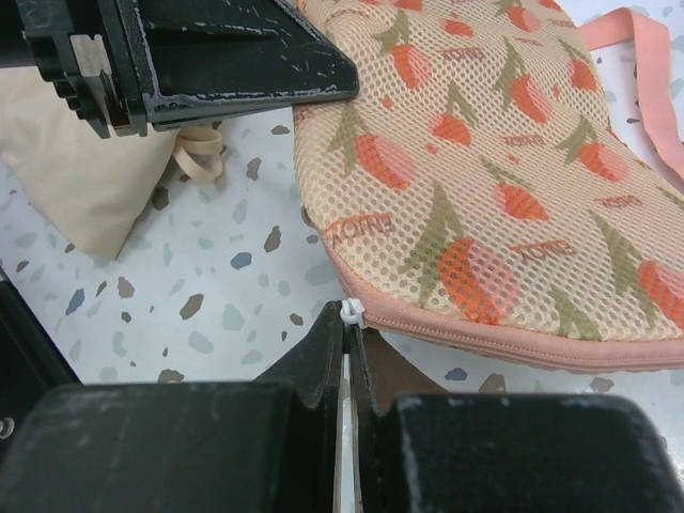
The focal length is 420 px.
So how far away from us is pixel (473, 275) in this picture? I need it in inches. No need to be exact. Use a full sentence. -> From where the picture was taken, pixel (473, 275) is about 5 in away.
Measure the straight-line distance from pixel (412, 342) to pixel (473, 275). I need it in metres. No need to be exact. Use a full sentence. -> Going straight from pixel (412, 342) to pixel (473, 275) covers 0.12 m.
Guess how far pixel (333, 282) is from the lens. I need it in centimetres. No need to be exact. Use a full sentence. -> From where the picture was taken, pixel (333, 282) is about 26 cm away.
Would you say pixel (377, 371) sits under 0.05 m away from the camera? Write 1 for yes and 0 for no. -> 0
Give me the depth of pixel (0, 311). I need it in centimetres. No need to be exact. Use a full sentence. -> The range from the camera to pixel (0, 311) is 32 cm.
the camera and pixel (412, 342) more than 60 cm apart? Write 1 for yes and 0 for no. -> 0
